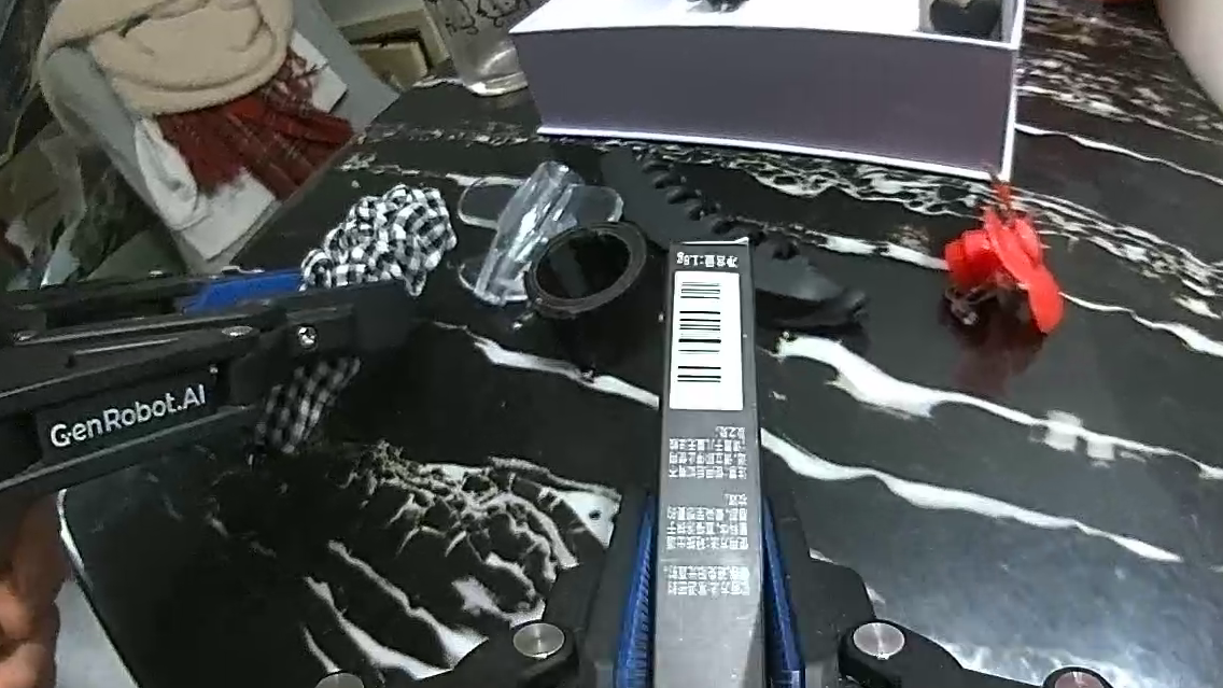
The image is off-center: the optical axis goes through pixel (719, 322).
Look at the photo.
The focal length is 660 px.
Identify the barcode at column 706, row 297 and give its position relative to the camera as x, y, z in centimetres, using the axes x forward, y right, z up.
13.3, -0.1, 0.8

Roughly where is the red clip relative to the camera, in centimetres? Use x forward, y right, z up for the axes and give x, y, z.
17.7, 8.3, 2.3

